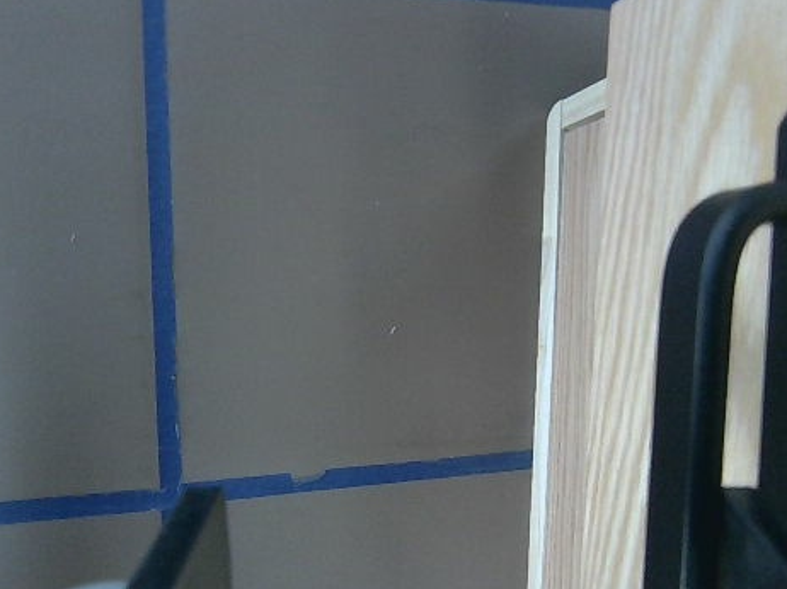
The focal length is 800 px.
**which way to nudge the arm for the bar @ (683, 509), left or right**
Right

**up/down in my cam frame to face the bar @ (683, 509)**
Up

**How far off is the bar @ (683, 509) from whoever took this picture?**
0.136 meters

